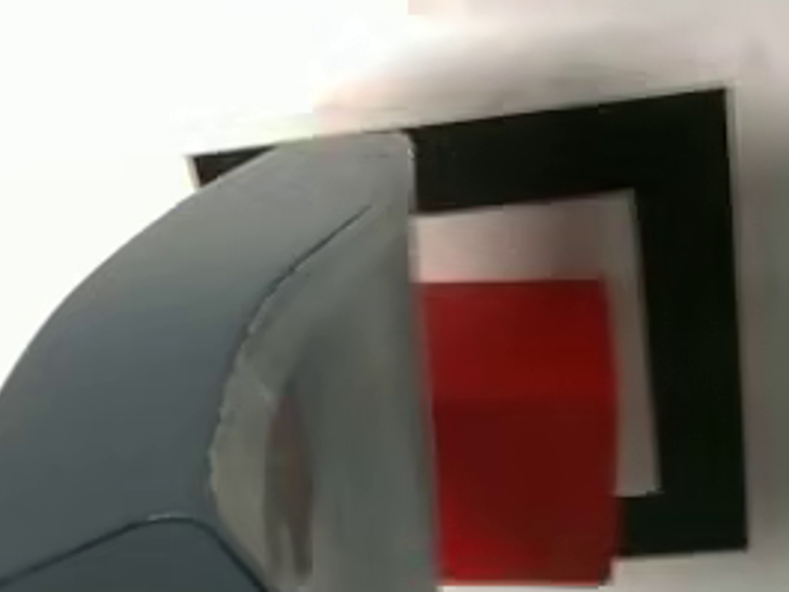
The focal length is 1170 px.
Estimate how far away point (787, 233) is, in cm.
21.1
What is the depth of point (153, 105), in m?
0.211
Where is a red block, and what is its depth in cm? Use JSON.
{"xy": [522, 388], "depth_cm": 19.1}
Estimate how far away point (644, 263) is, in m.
0.217
